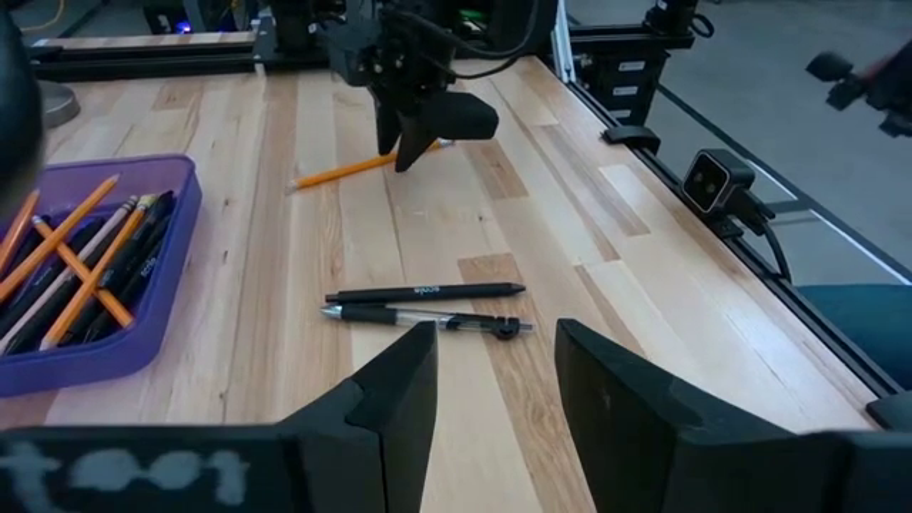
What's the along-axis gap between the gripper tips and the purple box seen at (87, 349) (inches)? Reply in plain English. Looking down the gripper's axis, the fingertips are behind the purple box seen at (87, 349) by 5.1 in.
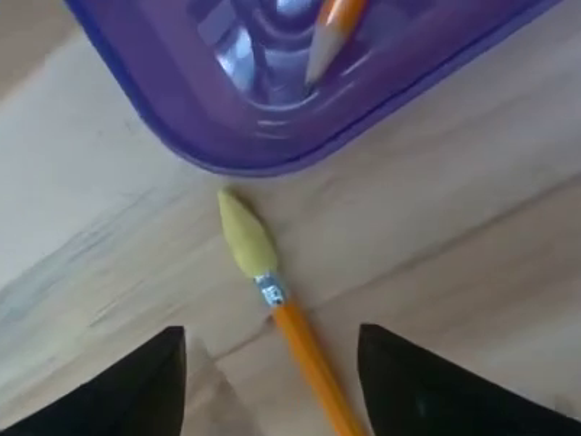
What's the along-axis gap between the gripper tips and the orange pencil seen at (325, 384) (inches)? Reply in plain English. Looking down the gripper's axis, the fingertips are behind the orange pencil seen at (325, 384) by 0.8 in.
